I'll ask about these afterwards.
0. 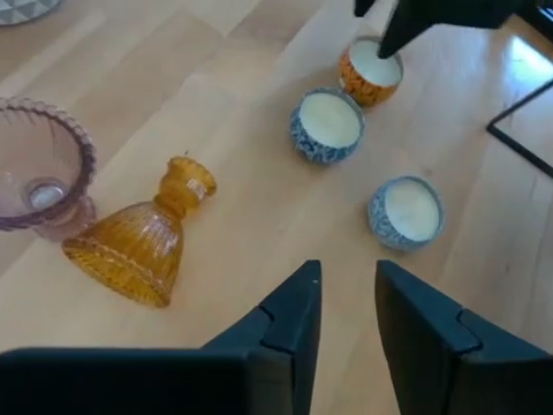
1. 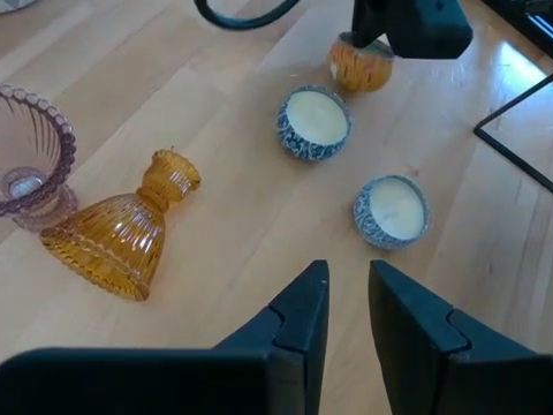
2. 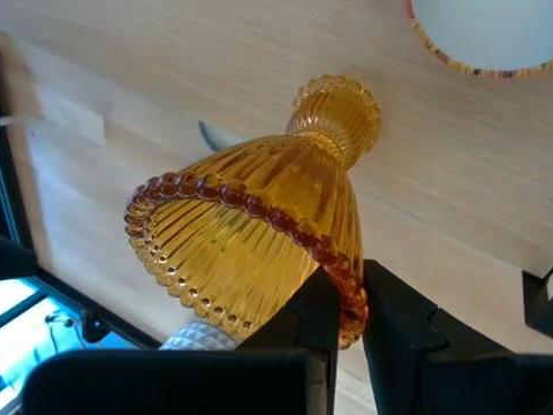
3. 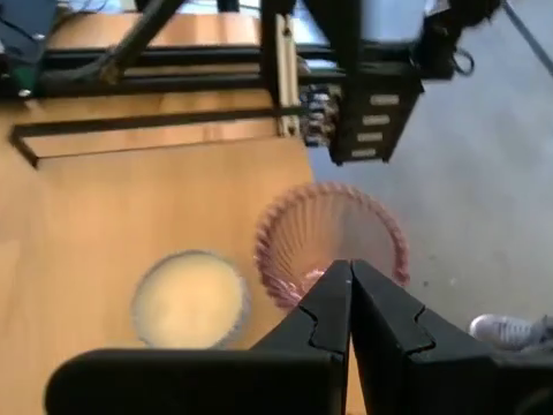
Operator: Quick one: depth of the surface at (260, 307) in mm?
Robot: Depth: 234 millimetres.
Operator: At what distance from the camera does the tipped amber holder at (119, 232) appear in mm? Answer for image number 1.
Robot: Close to 227 millimetres.
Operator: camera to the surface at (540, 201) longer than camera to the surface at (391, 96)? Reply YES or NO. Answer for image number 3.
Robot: YES
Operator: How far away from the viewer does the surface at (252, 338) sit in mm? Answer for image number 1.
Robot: The surface at (252, 338) sits about 62 millimetres away.
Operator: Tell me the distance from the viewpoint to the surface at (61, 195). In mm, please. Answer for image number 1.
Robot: About 263 millimetres from the camera.
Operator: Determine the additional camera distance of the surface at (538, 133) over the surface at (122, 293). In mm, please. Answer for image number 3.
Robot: Around 1360 millimetres, I think.
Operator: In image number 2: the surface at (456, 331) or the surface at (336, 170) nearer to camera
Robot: The surface at (456, 331).
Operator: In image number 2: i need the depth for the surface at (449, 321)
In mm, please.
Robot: Approximately 65 millimetres.
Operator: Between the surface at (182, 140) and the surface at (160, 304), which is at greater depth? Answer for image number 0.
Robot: Farther: the surface at (182, 140)
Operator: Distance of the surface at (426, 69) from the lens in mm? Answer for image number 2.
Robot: That's 138 millimetres.
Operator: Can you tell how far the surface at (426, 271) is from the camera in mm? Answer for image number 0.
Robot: Around 322 millimetres.
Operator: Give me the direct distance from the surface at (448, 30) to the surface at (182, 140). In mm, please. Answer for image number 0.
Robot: Looks like 346 millimetres.
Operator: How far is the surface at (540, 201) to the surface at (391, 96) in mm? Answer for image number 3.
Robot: Estimated: 1213 millimetres.
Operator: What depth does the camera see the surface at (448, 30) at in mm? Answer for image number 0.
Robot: Estimated at 431 millimetres.
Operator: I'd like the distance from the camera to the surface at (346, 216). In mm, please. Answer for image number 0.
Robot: Depth: 321 millimetres.
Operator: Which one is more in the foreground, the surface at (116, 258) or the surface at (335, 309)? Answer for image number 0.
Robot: Going with the surface at (116, 258).
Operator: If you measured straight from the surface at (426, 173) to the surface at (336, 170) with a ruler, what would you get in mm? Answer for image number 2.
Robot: 59 millimetres or so.
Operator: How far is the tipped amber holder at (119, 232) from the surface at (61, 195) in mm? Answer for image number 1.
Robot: It comes to 68 millimetres.
